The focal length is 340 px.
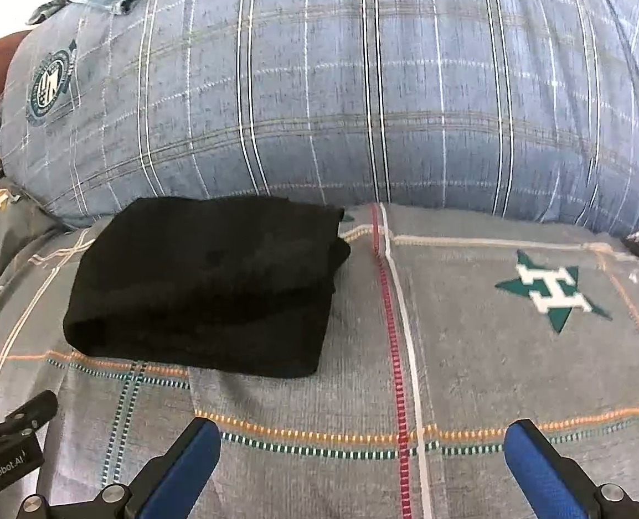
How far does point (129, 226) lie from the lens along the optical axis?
243 mm

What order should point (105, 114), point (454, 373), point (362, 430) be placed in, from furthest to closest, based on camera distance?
point (105, 114)
point (454, 373)
point (362, 430)

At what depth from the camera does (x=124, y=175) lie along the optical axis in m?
0.421

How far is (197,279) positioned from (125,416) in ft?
0.315

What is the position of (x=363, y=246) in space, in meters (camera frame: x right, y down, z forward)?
(0.038, -0.012, 0.297)

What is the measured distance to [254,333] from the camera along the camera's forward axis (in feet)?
0.622

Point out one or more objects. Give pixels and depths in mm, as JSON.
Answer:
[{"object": "blue plaid pillow", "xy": [342, 78], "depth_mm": 355}]

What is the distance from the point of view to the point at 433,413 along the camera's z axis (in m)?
0.160

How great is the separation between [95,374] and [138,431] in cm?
6.4

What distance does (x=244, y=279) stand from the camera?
0.617 ft

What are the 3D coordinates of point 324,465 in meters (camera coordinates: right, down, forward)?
(0.000, 0.099, 0.143)

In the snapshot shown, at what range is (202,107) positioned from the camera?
0.383m

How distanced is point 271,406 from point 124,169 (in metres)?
0.412

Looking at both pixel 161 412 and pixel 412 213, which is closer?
pixel 161 412

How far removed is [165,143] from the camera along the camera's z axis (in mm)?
402

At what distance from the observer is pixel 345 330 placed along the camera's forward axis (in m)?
0.216

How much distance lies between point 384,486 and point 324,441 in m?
0.039
